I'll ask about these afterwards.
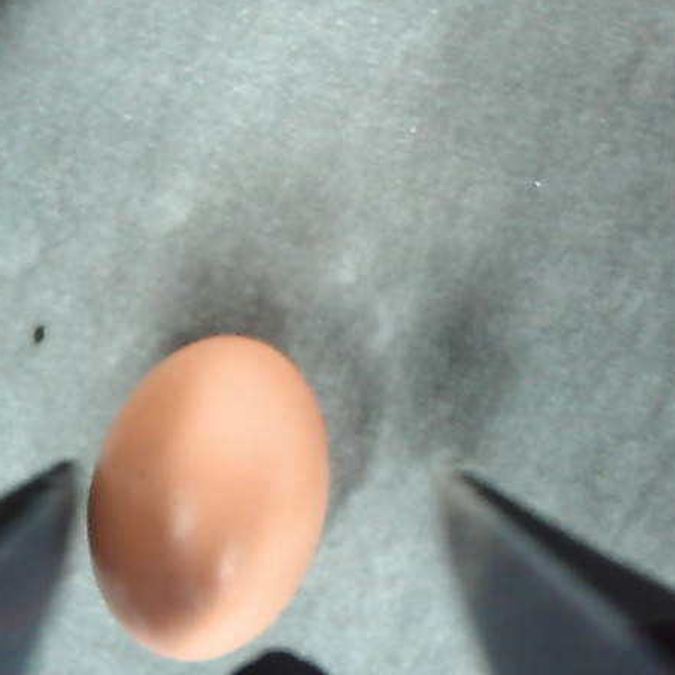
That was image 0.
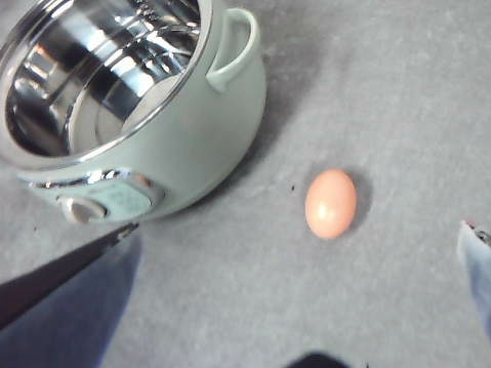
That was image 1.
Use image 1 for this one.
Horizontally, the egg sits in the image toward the right.
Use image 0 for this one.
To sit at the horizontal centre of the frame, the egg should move right.
